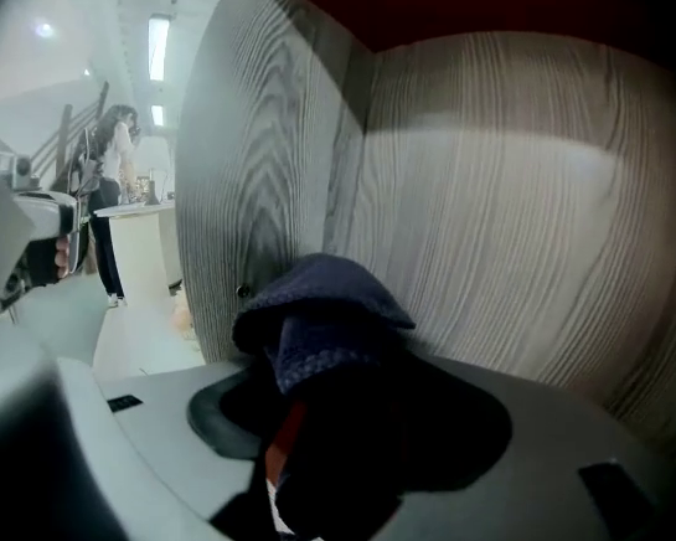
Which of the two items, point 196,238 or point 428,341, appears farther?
point 428,341

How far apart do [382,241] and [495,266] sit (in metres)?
0.08

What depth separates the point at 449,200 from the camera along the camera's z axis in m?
0.10

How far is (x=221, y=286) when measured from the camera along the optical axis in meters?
0.10

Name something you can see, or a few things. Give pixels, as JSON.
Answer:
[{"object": "dark blue cloth", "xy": [321, 317]}]

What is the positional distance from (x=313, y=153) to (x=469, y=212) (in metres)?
0.11

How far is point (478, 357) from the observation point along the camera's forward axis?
0.11 m

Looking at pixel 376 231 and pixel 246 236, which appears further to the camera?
pixel 376 231

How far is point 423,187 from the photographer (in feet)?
0.37

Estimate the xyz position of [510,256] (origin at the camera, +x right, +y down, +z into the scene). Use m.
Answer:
(0.100, -0.007, 0.085)

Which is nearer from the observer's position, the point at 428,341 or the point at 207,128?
the point at 207,128

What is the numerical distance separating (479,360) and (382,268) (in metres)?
0.10

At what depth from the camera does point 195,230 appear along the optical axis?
0.268 feet

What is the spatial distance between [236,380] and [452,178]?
0.526ft

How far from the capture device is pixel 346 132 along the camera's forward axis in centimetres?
12.4

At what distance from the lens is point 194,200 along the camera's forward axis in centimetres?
7.6

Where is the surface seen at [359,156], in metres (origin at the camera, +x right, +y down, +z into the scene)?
(0.017, -0.095, 0.141)

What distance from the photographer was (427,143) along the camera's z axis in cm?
10.4
